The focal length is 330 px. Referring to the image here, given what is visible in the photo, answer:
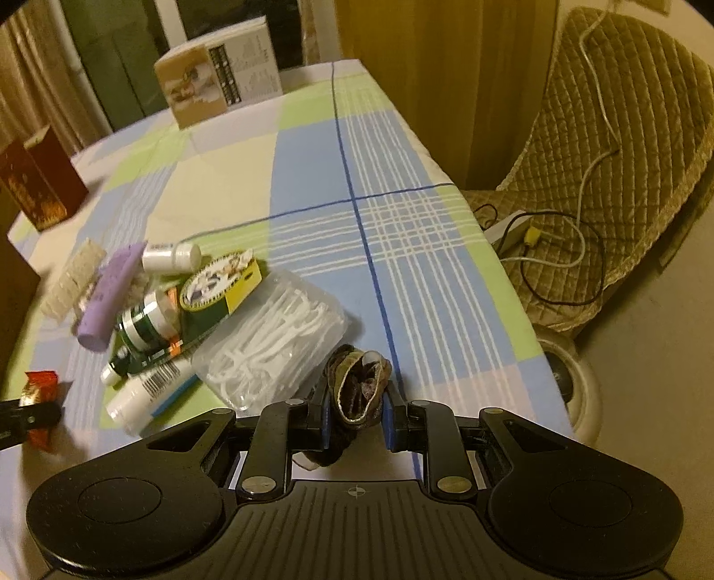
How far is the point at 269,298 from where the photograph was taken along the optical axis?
202 millimetres

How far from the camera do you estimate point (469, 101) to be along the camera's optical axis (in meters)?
0.649

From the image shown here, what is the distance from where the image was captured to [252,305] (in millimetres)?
200

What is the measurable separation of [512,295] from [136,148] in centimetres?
60.8

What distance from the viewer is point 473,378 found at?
187mm

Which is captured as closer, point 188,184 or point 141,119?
point 188,184

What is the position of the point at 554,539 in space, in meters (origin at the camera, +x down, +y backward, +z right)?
(0.038, -0.037, 0.033)

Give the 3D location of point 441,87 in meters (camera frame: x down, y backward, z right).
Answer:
(-0.497, -0.612, 0.194)

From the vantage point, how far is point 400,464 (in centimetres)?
16.6

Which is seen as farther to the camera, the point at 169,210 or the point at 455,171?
the point at 455,171

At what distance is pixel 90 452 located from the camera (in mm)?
177

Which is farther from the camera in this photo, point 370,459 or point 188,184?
point 188,184

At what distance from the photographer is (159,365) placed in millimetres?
185

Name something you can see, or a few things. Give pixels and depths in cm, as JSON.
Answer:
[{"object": "dark hair scrunchie", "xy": [359, 388], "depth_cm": 13.3}]

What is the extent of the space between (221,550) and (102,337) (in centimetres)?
23.1

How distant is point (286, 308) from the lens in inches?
7.77

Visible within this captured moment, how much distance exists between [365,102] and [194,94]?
27.1cm

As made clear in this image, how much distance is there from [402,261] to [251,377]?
0.135 m
